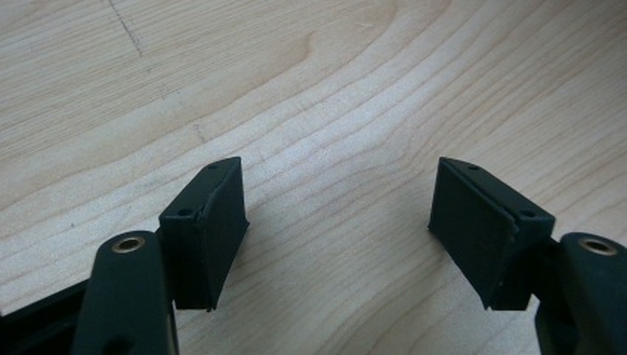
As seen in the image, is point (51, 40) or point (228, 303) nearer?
point (228, 303)

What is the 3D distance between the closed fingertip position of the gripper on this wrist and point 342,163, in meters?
0.015

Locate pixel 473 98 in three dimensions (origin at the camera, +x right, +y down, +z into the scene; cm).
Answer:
(6.8, -3.4, 13.6)

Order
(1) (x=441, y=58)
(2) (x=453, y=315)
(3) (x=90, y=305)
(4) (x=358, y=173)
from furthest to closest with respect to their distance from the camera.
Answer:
(1) (x=441, y=58) → (4) (x=358, y=173) → (2) (x=453, y=315) → (3) (x=90, y=305)

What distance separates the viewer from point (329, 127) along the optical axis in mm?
128

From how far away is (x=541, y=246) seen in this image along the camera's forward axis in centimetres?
6.3

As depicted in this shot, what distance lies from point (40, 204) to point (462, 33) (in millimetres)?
190

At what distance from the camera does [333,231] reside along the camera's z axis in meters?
0.109

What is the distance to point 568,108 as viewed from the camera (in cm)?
13.4

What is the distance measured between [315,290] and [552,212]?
88 millimetres

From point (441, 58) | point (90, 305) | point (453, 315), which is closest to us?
point (90, 305)

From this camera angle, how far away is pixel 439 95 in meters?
0.136

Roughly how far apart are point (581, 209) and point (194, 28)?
178mm

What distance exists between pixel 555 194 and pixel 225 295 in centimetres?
12.0

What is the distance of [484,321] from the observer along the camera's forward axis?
0.096m

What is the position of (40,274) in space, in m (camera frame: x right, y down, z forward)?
(-0.087, 0.031, 0.101)

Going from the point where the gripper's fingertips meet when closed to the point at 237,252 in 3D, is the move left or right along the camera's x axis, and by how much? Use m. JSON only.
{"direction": "left", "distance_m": 0.035}

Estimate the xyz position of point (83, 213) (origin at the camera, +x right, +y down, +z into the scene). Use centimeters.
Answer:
(-8.0, 1.2, 11.0)

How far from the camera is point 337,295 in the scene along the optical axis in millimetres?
99

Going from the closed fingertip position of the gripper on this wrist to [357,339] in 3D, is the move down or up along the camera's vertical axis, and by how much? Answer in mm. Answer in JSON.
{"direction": "down", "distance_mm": 40}

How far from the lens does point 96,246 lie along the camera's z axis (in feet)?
0.345

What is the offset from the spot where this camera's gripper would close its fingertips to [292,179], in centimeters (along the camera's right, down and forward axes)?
(-1.7, -0.7, 0.4)

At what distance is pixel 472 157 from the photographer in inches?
4.82

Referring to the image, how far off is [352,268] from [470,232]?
0.040m

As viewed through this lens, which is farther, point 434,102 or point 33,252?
point 434,102

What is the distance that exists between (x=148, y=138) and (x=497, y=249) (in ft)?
0.401

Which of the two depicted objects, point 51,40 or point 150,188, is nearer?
point 150,188
